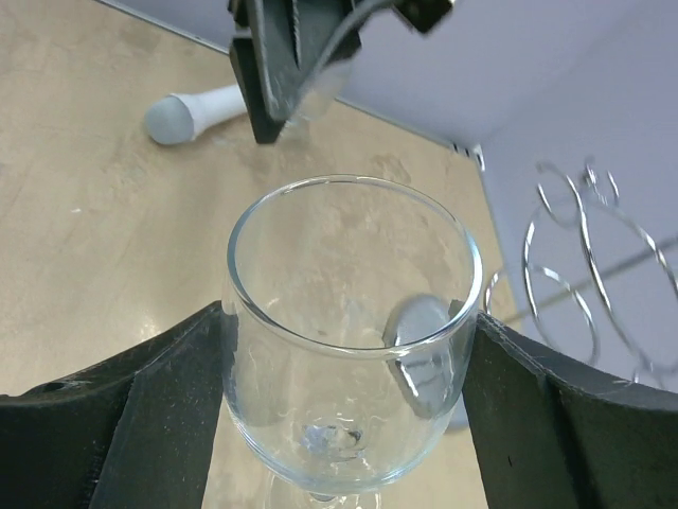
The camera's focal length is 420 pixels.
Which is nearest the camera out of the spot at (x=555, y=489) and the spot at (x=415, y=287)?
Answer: the spot at (x=555, y=489)
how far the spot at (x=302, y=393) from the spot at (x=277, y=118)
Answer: 0.188 metres
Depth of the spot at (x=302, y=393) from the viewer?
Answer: 0.107 metres
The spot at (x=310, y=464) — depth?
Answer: 0.117 metres
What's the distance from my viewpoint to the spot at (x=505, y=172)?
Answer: 0.735 metres
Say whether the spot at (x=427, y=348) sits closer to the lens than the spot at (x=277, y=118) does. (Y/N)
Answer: Y
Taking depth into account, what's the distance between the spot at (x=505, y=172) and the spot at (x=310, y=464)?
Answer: 0.715 metres
